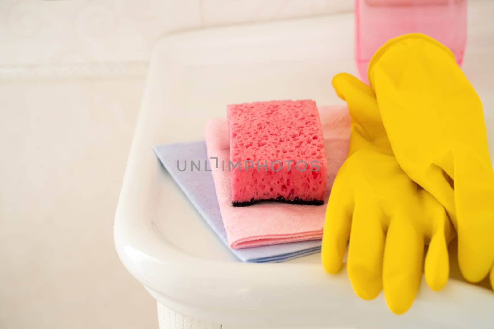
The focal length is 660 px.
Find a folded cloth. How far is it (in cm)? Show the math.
Pixel: (210, 205)
Edge pixels: (155, 146), (284, 260)
Span in the image = √((284 - 155)² + (260 - 146)²) = 172 px
Physical span ≈ 16.0 cm
Distance = focal length × physical span / span in the image = 660 × 16.0 / 172 = 61.4 cm
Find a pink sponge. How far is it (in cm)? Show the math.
Pixel: (276, 153)
Edge pixels: (261, 101), (291, 202)
Span in the image = √((291 - 261)² + (202 - 101)²) = 105 px
Physical span ≈ 9.4 cm
Distance = focal length × physical span / span in the image = 660 × 9.4 / 105 = 59.1 cm
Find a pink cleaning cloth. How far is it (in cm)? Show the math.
Pixel: (268, 212)
Edge pixels: (224, 226), (349, 133)
Span in the image = √((349 - 224)² + (226 - 133)²) = 156 px
Physical span ≈ 13.6 cm
Distance = focal length × physical span / span in the image = 660 × 13.6 / 156 = 57.5 cm
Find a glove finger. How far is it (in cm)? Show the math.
Pixel: (366, 250)
Edge pixels: (365, 298), (366, 198)
Span in the image = √((366 - 365)² + (298 - 198)²) = 100 px
Physical span ≈ 7.6 cm
Distance = focal length × physical span / span in the image = 660 × 7.6 / 100 = 50.2 cm
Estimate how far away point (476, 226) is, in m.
0.491
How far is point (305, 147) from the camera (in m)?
0.588
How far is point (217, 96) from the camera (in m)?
0.793
